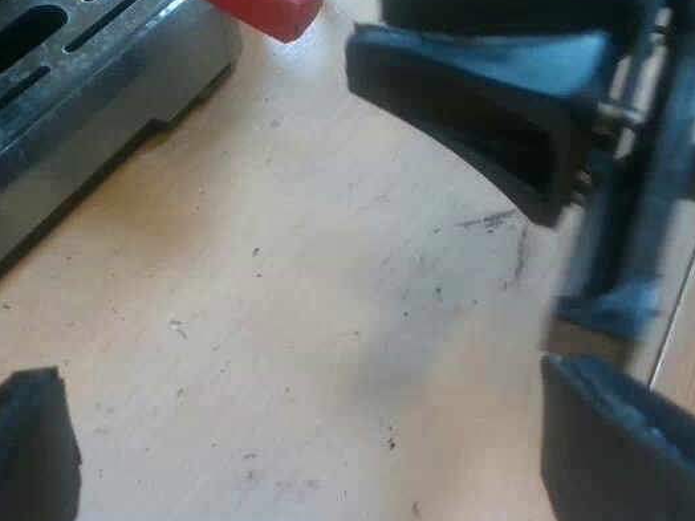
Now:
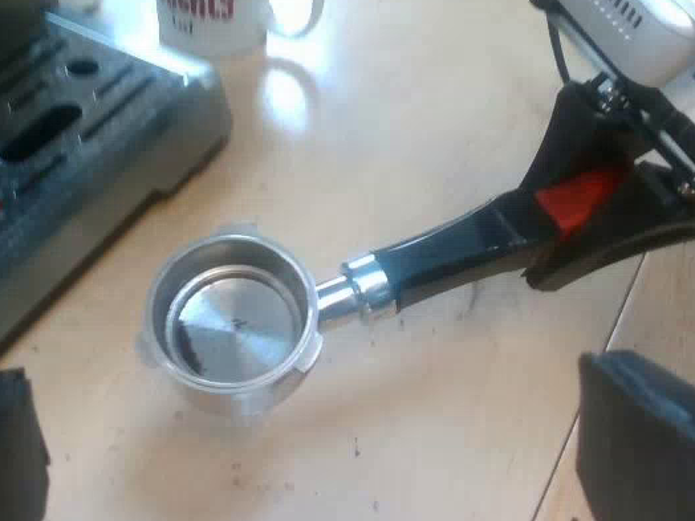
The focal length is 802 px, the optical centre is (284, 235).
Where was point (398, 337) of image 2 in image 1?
[435, 308]
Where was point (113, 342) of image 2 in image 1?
[100, 301]
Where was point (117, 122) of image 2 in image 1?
[111, 34]
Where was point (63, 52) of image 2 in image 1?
out of view
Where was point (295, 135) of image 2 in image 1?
[310, 67]
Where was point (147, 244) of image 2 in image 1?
[140, 185]
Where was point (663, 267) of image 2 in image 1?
out of view
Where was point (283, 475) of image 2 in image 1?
[306, 469]
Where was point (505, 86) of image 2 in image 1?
hidden
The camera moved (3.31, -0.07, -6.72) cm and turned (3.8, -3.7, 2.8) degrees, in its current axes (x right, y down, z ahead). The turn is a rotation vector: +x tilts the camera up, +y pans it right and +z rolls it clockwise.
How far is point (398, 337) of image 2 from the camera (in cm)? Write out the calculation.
Same point in image 1: (435, 308)
Lens distortion: small
Corrected for the turn = (435, 308) rotated by (-3.8, 3.7, -2.8) degrees = (496, 355)
Parallax in x = 496 - 398 = 98 px
Pixels from centre = 496 - 284 = 212 px
Depth = (focal length · move right - pixels from centre · move ahead) / parallax = (802 · 3.31 - 212 · (-6.72)) / 98 = (2654.62 - (-1424.64)) / 98 = 4079.26 / 98 = 41.6 cm
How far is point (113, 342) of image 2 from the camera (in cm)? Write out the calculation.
Same point in image 1: (100, 301)
Lens distortion: small
Corrected for the turn = (100, 301) rotated by (-3.8, 3.7, -2.8) degrees = (157, 361)
Parallax in x = 157 - 113 = 44 px
Pixels from centre = 157 - 284 = -127 px
Depth = (focal length · move right - pixels from centre · move ahead) / parallax = (802 · 3.31 - (-127) · (-6.72)) / 44 = (2654.62 - 853.44) / 44 = 1801.18 / 44 = 40.9 cm
